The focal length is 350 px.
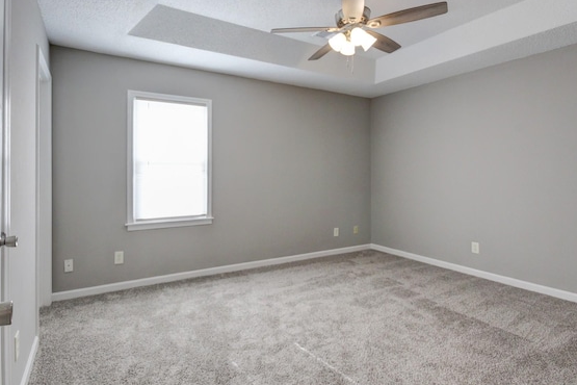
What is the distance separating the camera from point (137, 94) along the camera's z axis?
11.7 ft

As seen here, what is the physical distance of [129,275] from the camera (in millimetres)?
3608

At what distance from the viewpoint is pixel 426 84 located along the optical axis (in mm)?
4668

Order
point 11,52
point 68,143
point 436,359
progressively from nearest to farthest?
point 11,52, point 436,359, point 68,143

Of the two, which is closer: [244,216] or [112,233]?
[112,233]

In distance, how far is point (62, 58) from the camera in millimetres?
3212

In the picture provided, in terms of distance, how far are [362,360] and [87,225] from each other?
109 inches

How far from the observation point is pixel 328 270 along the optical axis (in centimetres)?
434

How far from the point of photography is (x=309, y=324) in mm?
2834

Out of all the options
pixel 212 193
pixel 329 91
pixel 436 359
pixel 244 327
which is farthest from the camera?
pixel 329 91

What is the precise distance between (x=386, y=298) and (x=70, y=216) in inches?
123

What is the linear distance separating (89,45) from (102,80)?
1.12 ft

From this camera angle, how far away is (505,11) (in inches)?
126

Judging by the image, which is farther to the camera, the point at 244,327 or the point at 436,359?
the point at 244,327

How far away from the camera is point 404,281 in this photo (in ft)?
12.9

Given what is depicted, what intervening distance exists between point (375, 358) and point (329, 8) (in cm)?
283

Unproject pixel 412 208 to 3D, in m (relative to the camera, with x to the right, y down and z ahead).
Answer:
(1.71, 0.22, 4.93)

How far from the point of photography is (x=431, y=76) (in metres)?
4.32

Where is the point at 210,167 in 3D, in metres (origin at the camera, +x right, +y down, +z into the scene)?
(-0.90, -0.30, 4.03)

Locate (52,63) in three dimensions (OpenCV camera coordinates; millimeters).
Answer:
(-2186, -1189, 3171)

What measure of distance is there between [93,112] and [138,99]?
462mm

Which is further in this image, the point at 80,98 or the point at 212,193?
the point at 212,193

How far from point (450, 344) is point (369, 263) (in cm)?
213
